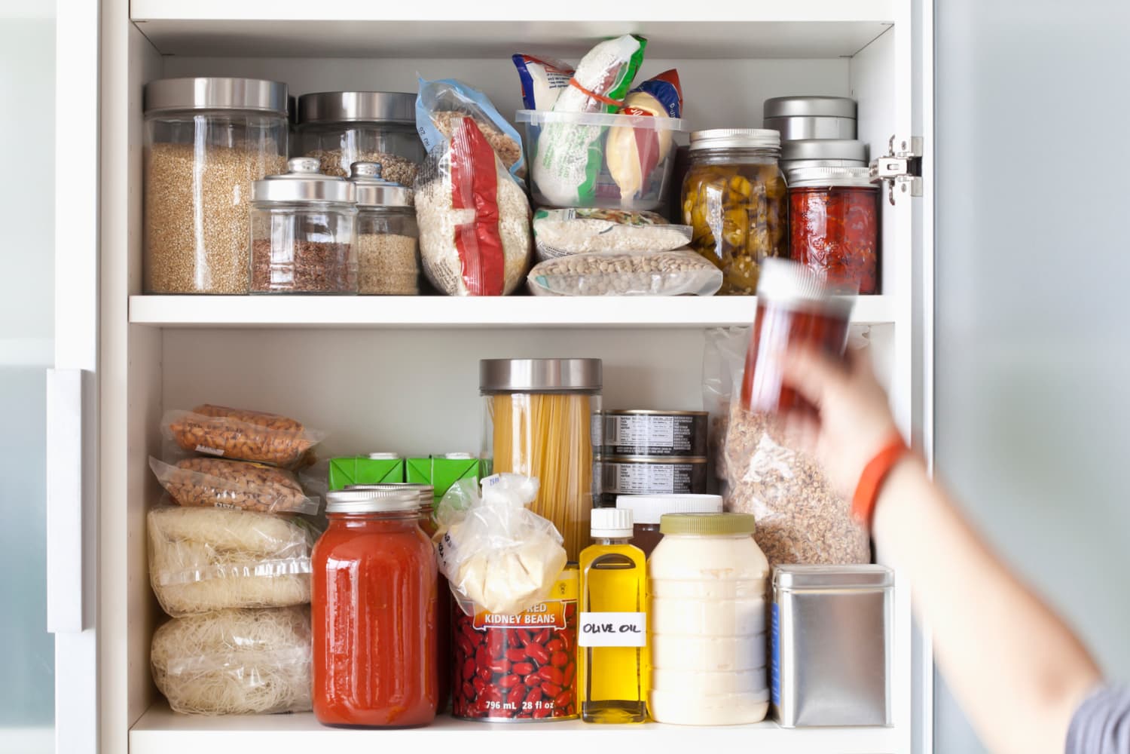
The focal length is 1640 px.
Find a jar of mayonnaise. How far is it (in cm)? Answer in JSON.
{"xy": [707, 622], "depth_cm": 121.0}
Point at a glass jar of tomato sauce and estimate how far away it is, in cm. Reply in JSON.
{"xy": [374, 611], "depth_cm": 119.0}
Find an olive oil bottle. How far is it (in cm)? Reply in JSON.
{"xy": [612, 623], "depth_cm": 121.2}
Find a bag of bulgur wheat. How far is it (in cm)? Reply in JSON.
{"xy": [775, 473], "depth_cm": 125.3}
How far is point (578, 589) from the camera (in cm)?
122.8
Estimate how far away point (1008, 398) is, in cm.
110.3
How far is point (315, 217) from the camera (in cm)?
122.1
